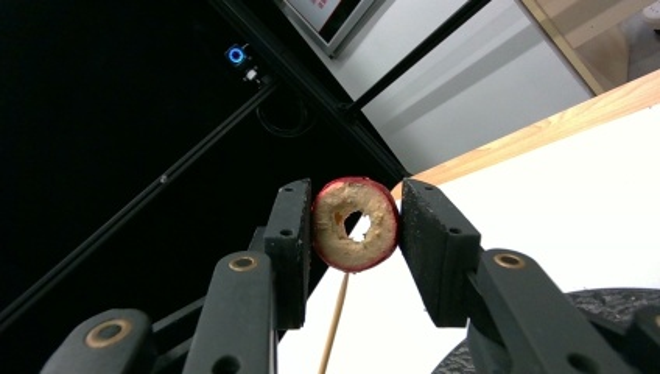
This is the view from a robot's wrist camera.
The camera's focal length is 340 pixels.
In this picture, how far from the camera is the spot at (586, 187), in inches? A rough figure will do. It's 10 in away.
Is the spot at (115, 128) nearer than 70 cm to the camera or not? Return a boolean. False
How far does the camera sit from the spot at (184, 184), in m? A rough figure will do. Maybe 1.19 m.
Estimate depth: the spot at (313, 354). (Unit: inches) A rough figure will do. 15 in or so.
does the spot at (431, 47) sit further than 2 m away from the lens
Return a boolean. False
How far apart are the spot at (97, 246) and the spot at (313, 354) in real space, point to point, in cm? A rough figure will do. Approximately 92 cm.
